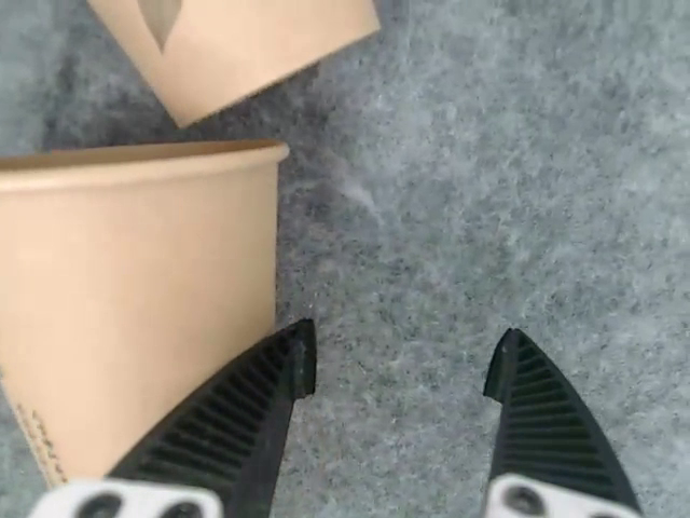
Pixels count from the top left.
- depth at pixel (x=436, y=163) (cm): 15
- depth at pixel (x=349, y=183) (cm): 15
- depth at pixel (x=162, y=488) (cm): 7
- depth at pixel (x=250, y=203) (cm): 10
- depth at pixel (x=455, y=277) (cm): 16
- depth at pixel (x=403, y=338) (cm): 16
